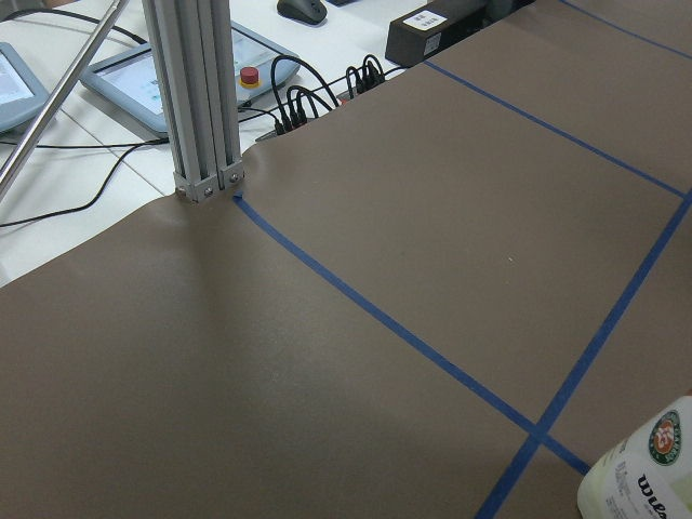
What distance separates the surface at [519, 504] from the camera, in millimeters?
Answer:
The depth is 355 mm.
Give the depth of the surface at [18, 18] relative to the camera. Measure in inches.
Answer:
36.3 in, roughly.
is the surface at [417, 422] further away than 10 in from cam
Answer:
yes
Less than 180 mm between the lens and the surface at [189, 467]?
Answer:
no
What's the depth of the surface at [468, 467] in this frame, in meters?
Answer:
That's 0.368 m.
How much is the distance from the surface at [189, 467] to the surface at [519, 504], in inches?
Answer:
Around 9.2 in, point to point.
